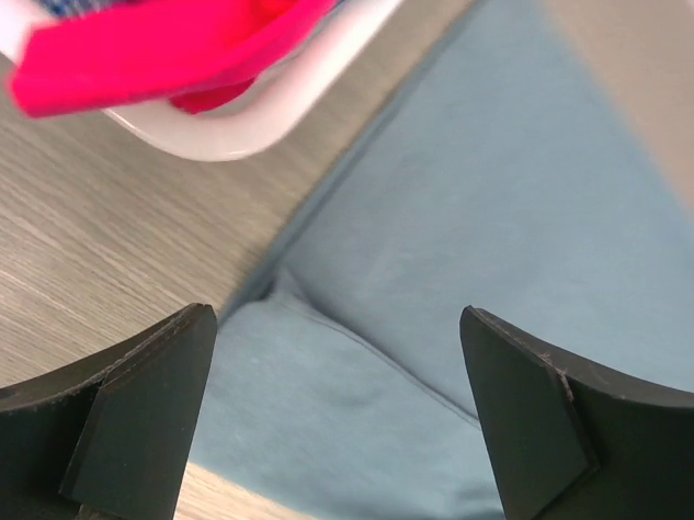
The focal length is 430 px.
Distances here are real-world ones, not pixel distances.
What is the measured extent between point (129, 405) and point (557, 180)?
32.4cm

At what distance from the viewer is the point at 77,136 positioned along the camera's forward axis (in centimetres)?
21.8

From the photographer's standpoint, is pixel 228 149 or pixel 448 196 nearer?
pixel 228 149

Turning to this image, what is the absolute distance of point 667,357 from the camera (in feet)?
1.269

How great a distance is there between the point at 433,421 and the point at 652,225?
253mm

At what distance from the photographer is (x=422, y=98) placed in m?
0.280

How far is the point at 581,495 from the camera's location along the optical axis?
0.251ft

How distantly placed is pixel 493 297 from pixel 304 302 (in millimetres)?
143

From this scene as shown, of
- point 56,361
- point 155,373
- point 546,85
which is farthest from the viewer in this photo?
point 546,85

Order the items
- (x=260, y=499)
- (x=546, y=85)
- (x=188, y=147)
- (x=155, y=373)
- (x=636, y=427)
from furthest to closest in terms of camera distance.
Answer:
(x=546, y=85) → (x=260, y=499) → (x=188, y=147) → (x=155, y=373) → (x=636, y=427)

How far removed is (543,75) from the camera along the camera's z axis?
0.311m

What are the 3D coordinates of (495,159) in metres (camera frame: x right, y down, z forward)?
(0.104, -0.071, 0.303)

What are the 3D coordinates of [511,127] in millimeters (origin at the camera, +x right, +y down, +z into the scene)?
(117, -94, 306)

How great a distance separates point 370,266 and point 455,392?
117 mm

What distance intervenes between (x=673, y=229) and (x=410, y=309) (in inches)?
10.34

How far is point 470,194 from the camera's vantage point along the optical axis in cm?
29.9

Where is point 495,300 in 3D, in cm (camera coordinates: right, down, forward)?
(10.9, 2.9, 31.6)

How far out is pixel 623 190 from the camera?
1.142 ft

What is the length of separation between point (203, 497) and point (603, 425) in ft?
0.848

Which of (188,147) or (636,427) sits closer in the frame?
(636,427)

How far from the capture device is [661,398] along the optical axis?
2.78 inches

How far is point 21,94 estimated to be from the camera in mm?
94

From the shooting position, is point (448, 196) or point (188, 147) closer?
point (188, 147)
